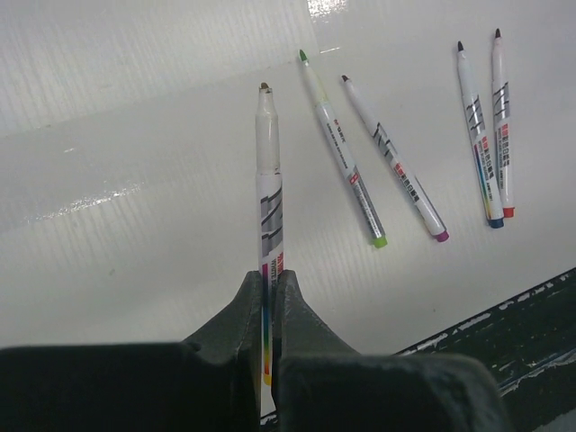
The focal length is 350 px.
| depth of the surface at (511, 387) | 27.7 cm |
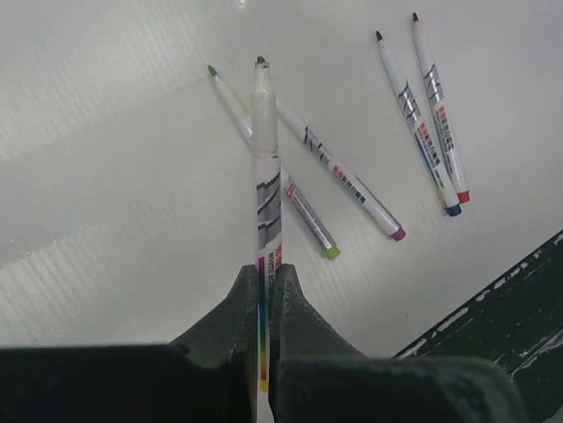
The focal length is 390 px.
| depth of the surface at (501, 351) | 27.9 cm |
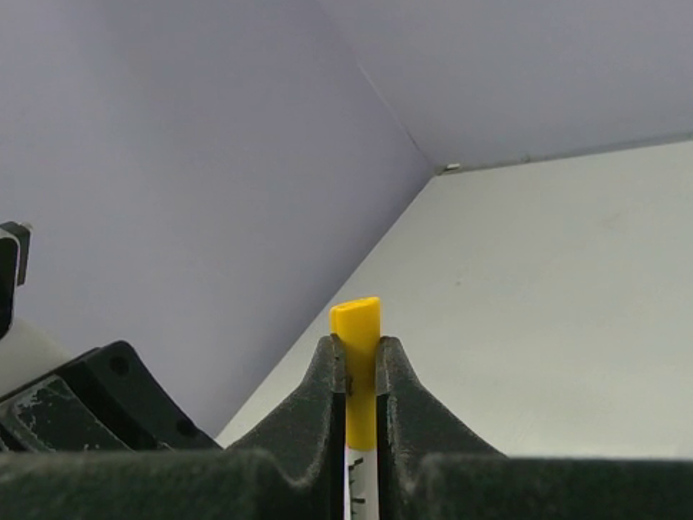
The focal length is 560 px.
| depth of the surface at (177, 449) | 18.9 cm |
